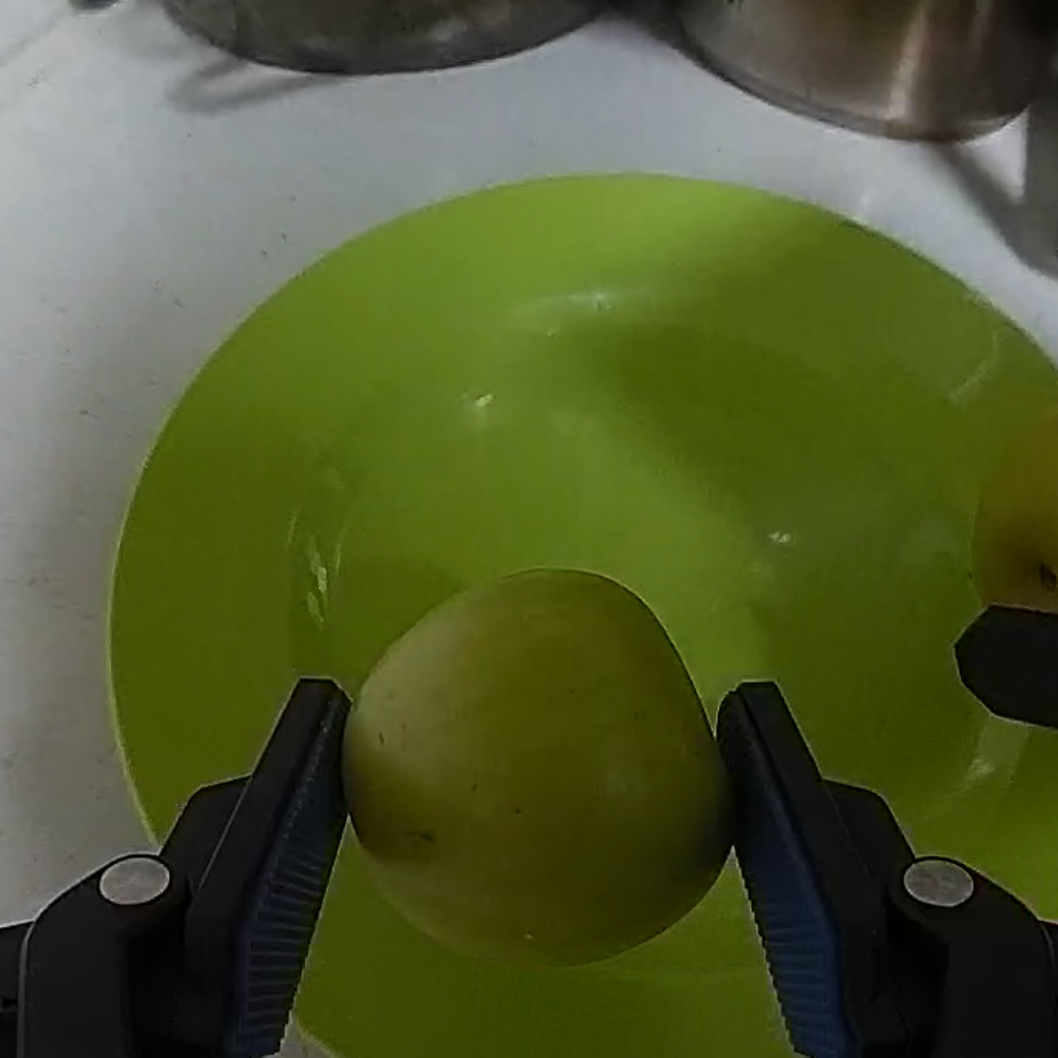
Operator: Answer right or left: where is the green apple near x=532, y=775 relative to the round lime-green plastic plate near x=719, y=399 in the photo?
Robot: Left
Operator: On the screen, to get to the round lime-green plastic plate near x=719, y=399, which vertical direction does the green apple need to take?
Robot: Up
Operator: Is the green apple narrow enough for gripper fingers that max out at 20 millimetres? (yes/no)
Robot: No
Operator: Which is it for the round lime-green plastic plate near x=719, y=399 to reach the green apple: farther from the camera, or closer to it?
Robot: Closer
